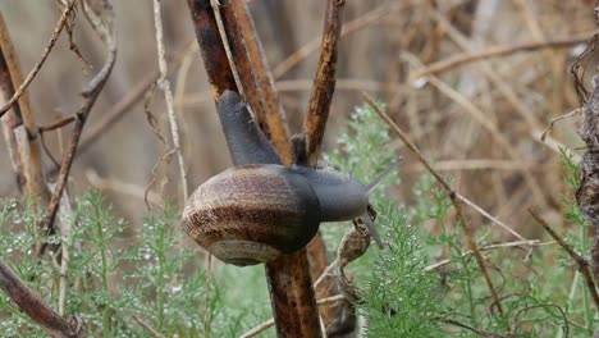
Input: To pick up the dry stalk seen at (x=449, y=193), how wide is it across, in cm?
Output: 0.2 cm
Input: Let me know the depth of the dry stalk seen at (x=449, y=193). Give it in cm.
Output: 28.6 cm
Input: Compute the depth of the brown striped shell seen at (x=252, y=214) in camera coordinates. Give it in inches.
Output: 10.8 in
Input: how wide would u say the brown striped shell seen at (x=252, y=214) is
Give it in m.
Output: 0.029 m
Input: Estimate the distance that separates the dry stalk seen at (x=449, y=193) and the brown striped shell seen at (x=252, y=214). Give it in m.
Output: 0.045 m
